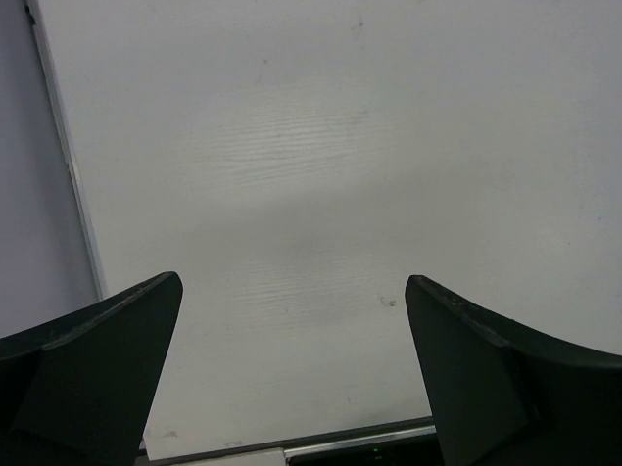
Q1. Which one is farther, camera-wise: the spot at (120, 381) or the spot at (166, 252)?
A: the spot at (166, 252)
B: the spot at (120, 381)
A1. A

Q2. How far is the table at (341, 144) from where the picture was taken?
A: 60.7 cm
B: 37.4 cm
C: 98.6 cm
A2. B

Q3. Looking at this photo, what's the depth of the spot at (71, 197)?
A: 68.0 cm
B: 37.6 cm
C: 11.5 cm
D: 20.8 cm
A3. B

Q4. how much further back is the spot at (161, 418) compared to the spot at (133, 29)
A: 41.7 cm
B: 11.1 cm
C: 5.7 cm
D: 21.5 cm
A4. C

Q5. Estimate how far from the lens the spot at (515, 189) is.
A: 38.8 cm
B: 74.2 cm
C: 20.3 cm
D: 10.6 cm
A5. A

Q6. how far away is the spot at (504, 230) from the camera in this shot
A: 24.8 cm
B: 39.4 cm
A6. B

